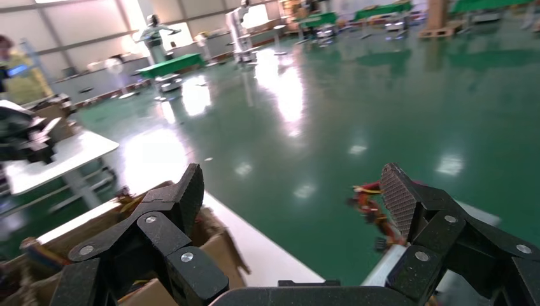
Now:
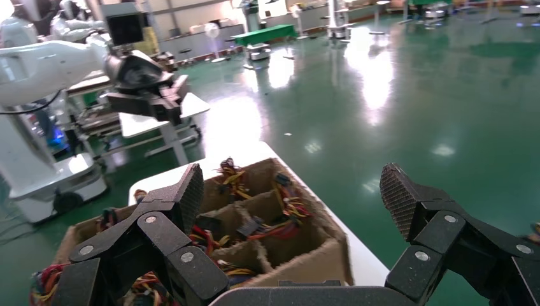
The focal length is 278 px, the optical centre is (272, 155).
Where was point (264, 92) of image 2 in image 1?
[180, 122]
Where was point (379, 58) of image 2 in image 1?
[286, 76]
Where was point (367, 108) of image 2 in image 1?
[284, 122]
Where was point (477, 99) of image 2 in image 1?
[368, 101]
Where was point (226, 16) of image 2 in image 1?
[128, 51]
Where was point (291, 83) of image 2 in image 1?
[207, 109]
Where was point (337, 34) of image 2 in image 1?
[245, 58]
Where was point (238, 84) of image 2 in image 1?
[152, 117]
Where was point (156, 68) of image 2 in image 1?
[26, 115]
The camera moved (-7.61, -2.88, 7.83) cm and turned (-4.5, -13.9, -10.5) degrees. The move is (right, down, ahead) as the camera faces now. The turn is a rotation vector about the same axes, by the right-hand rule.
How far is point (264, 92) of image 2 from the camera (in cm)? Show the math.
Match in image 1: (180, 122)
Lens distortion: small
Without the rotation = (180, 122) rotated by (4.5, 13.9, 10.5) degrees = (259, 92)
Parallax in x = 259 - 264 = -5 px, too small to triangulate
Estimated depth ~ 437.5 cm
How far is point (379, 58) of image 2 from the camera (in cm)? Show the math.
Match in image 1: (286, 76)
Lens distortion: small
Without the rotation = (286, 76) rotated by (4.5, 13.9, 10.5) degrees = (375, 58)
Parallax in x = 375 - 379 = -4 px, too small to triangulate
Estimated depth ~ 491.9 cm
